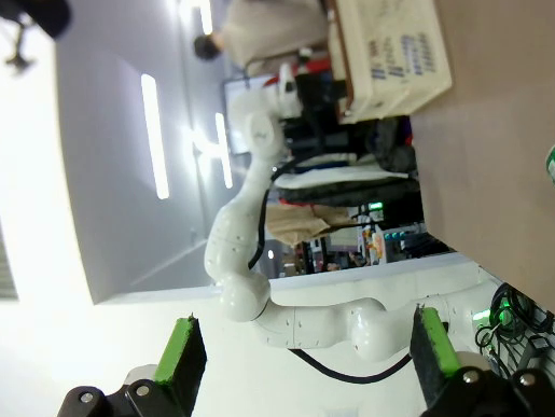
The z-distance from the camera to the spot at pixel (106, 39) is 250 cm.
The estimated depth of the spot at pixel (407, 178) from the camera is 184 cm.
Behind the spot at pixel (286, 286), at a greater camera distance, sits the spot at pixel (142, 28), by 150 cm.
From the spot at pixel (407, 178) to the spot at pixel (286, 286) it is 79 cm.
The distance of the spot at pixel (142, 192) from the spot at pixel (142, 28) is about 161 cm.
